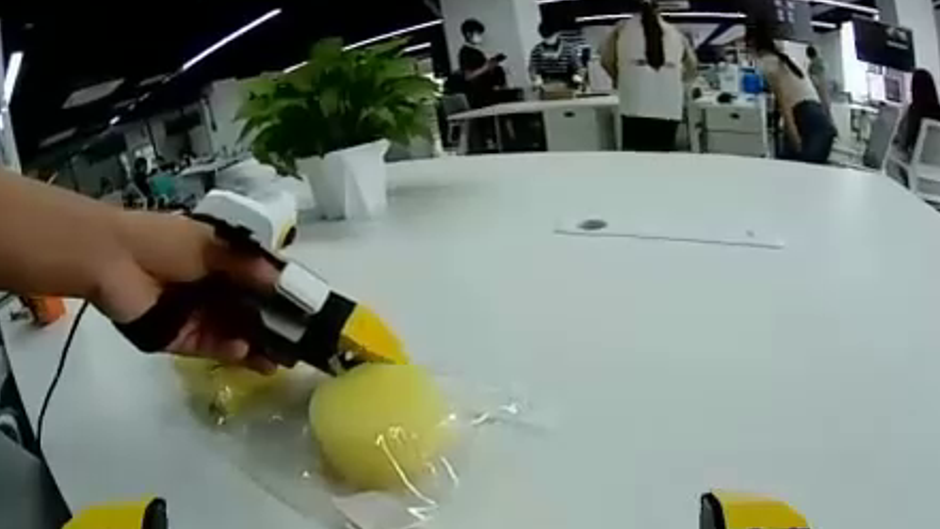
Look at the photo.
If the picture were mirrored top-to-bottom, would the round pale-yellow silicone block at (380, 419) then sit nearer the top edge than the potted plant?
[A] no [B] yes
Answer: B
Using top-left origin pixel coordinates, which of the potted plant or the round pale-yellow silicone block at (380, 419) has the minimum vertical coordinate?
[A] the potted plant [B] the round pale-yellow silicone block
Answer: A
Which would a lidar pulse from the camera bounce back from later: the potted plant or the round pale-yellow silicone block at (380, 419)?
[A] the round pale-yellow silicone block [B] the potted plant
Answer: B
